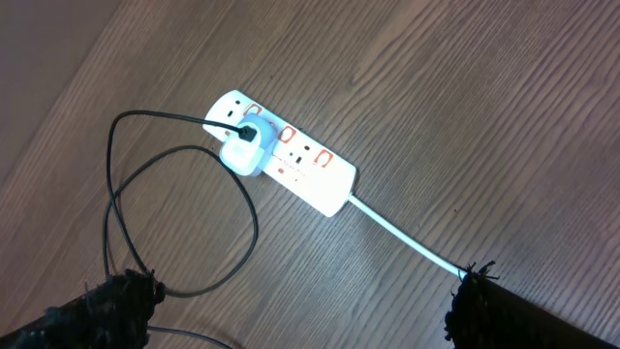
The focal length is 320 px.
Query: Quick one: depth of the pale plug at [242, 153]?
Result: 35.4 cm
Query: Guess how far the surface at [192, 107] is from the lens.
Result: 44.0 cm
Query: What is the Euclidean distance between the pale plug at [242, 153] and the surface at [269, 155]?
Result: 3.3 cm
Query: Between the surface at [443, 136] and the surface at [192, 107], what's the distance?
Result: 33.1 cm
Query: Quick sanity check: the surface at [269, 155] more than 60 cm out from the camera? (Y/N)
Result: N
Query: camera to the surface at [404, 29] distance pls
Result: 38.6 cm
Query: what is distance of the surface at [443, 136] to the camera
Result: 36.3 cm
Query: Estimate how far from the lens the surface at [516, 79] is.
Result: 35.2 cm
